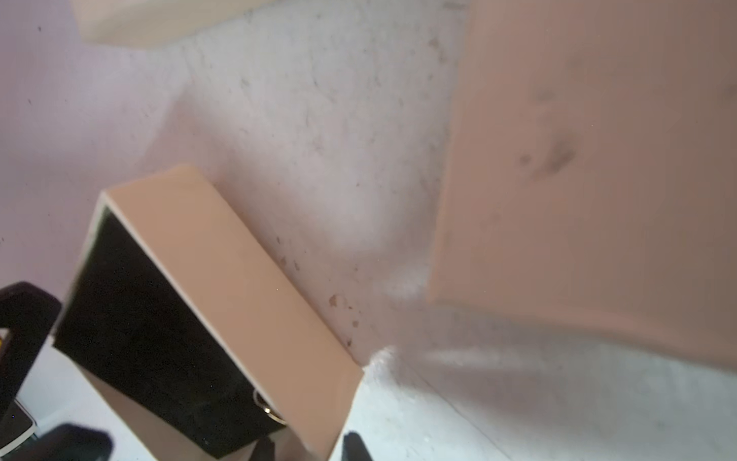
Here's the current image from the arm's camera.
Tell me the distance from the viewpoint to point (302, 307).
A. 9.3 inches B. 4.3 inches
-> B
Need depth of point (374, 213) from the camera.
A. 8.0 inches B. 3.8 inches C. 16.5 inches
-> B
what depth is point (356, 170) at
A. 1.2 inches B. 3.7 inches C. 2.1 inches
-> B
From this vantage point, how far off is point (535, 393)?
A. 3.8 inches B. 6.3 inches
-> A
